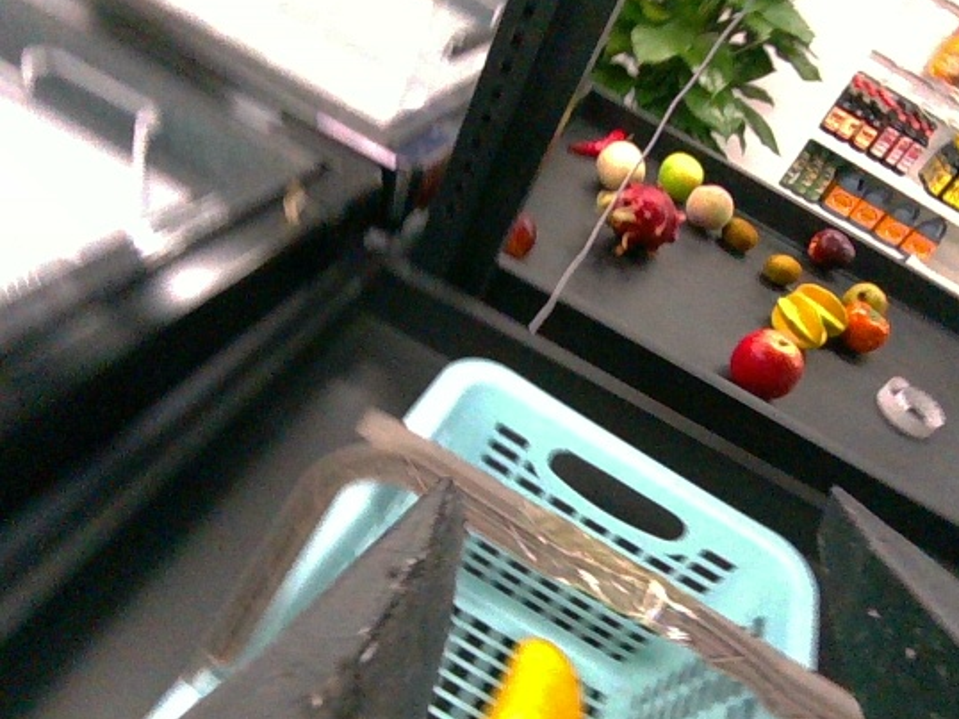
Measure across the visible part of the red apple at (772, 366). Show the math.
Real size ≈ 9.7 cm
Edge pixels: (737, 344), (797, 382)
Apparent size = √((797 - 737)² + (382 - 344)²) = 71 px
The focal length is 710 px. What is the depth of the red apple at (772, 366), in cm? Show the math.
Distance = focal length · real size / apparent size = 710 · 9.7 / 71 = 97.0 cm
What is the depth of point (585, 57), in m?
0.636
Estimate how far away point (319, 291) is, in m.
0.665
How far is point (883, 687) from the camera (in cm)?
8.5
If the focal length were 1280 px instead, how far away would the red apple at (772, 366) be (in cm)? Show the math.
Distance = focal length · real size / apparent size = 1280 · 9.7 / 71 = 174.9 cm
